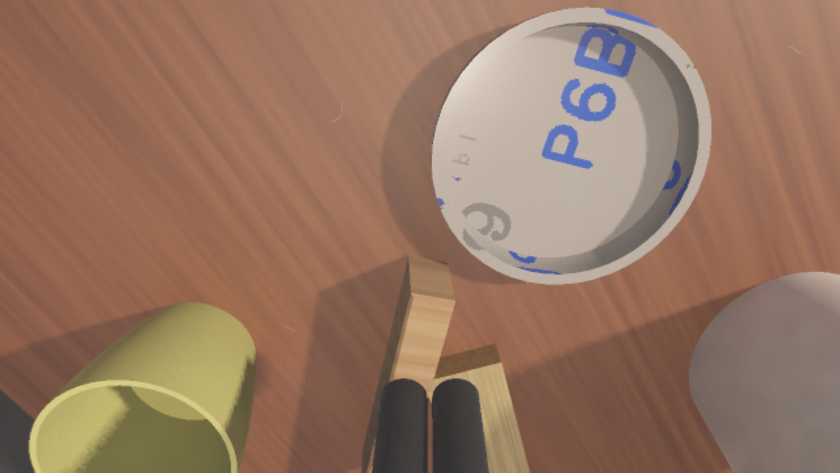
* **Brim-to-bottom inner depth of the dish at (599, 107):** 0.9 centimetres
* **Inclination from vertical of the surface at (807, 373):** 5°
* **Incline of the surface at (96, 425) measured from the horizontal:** 83°
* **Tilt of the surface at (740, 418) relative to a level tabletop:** 84°
